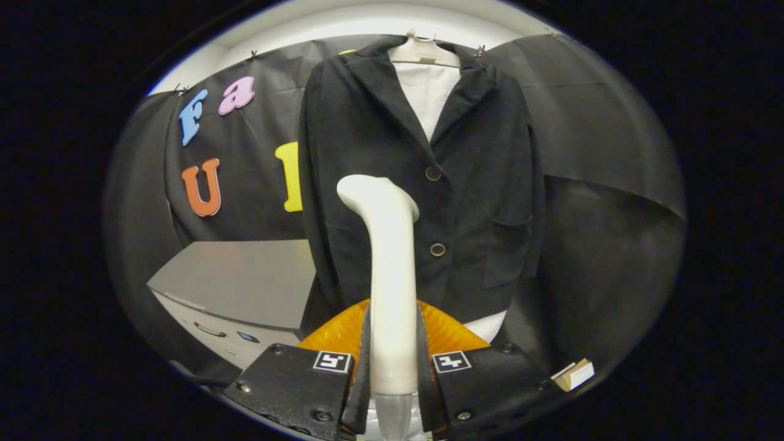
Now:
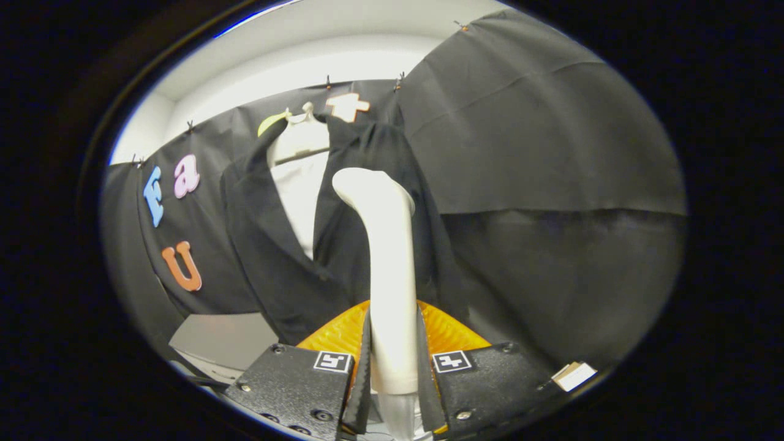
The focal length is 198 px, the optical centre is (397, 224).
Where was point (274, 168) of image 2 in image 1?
[395, 63]
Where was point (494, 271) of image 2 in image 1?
[549, 240]
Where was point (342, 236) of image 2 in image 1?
[463, 139]
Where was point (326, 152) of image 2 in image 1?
[455, 68]
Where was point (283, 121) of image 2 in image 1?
[404, 37]
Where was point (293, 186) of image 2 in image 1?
[417, 81]
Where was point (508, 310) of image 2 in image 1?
[546, 287]
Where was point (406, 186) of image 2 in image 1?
[526, 117]
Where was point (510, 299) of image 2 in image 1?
[554, 274]
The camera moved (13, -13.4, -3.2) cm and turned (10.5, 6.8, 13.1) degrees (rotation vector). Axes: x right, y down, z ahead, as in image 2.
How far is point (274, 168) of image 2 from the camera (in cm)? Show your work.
Same point in image 1: (395, 63)
Lens distortion: too large to triangulate
Depth by eye ≈ 29.7 cm
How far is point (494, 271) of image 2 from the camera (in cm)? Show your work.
Same point in image 1: (549, 240)
Lens distortion: too large to triangulate
Depth by eye ≈ 60.7 cm
